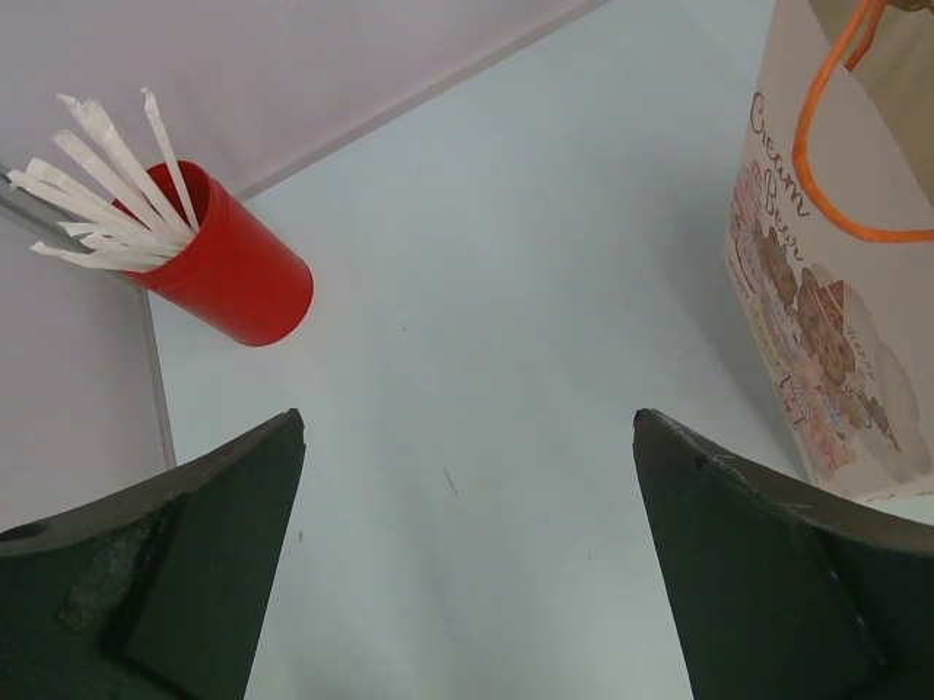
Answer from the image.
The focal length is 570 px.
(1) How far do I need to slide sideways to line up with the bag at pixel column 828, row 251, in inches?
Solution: Right by 6.6 in
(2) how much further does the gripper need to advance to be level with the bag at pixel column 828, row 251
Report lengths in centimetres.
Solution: About 12.1 cm
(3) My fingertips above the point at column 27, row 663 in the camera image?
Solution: Yes
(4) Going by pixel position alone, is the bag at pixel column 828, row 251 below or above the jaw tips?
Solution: Above
